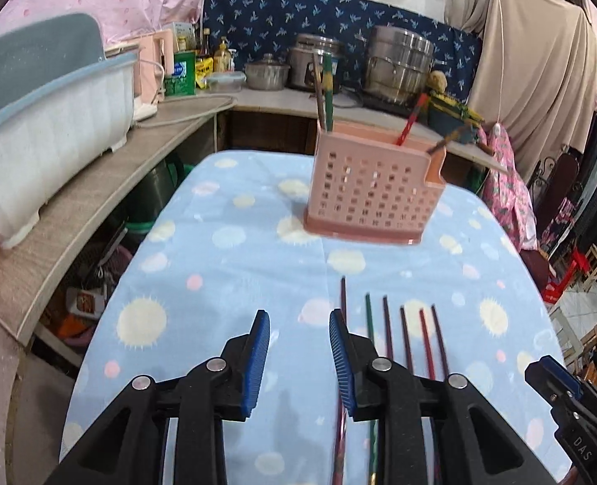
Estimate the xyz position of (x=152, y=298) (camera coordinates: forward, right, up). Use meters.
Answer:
(0.252, -0.166, -0.063)

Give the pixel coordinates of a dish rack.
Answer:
[43,120]

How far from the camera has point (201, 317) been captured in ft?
0.808

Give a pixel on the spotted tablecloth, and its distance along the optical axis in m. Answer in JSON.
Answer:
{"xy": [231, 278], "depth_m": 0.287}

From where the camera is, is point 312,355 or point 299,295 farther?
point 299,295

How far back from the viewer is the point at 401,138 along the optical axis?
0.307 meters

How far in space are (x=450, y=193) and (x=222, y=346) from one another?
570 millimetres

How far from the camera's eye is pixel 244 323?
0.248 m

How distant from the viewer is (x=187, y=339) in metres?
0.226

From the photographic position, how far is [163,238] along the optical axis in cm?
31.8

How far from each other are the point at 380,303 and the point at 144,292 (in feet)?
0.909

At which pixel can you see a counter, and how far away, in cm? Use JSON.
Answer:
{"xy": [103, 196], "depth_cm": 27.5}

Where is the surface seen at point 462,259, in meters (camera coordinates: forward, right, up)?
(0.352, 0.265, -0.026)

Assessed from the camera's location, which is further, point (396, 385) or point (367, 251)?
point (367, 251)

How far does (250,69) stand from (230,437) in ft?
3.582

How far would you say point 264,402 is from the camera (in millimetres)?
193

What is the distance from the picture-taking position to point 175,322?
0.237 m

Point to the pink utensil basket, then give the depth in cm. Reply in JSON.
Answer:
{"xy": [375, 196], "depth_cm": 31.0}

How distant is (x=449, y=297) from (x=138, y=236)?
0.669 metres

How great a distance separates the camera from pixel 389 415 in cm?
5.3

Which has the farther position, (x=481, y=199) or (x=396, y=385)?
(x=481, y=199)
